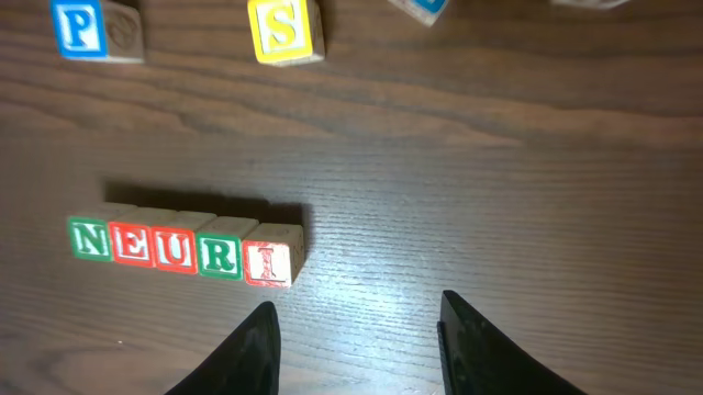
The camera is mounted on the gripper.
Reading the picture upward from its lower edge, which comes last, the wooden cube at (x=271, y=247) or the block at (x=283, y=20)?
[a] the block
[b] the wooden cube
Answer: a
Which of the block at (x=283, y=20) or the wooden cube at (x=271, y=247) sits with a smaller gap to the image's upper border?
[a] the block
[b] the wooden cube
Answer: a
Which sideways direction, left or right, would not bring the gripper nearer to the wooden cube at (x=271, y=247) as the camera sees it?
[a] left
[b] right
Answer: b
